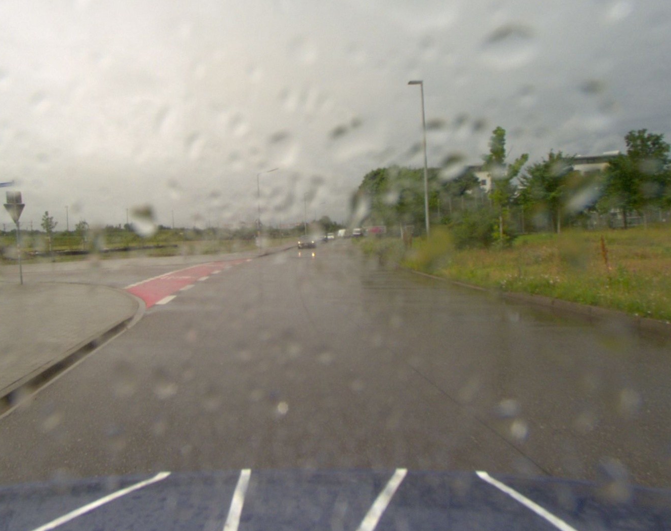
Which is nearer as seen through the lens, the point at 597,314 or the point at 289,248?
the point at 597,314

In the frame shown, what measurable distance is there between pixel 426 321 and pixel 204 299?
5803 mm

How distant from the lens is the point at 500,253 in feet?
68.4

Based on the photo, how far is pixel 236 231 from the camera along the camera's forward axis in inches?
2097

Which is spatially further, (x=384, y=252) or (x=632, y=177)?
(x=632, y=177)

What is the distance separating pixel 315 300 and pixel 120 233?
89.1 ft

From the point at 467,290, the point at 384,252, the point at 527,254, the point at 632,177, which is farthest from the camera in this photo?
the point at 632,177

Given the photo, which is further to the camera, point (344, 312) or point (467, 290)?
point (467, 290)

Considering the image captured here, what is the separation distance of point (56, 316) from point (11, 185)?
9.06 m

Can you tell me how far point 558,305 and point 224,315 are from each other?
6.76 meters

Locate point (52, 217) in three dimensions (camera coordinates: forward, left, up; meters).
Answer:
(55.31, 38.11, 6.25)

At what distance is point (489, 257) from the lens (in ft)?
68.1

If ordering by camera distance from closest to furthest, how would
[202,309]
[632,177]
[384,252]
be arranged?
1. [202,309]
2. [384,252]
3. [632,177]

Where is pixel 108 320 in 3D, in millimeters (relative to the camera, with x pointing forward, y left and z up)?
(8837, 4725, -1141)

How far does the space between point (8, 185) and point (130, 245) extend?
201 feet

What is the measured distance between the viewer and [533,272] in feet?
48.0

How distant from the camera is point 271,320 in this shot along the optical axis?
913 cm

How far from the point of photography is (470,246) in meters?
22.9

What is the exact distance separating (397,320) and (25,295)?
434 inches

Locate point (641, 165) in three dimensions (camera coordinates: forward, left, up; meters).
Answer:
(46.03, -25.87, 8.91)

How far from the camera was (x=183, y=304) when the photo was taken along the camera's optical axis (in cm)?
1099

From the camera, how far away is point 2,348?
20.0 ft

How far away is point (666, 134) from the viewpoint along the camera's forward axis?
4515 cm
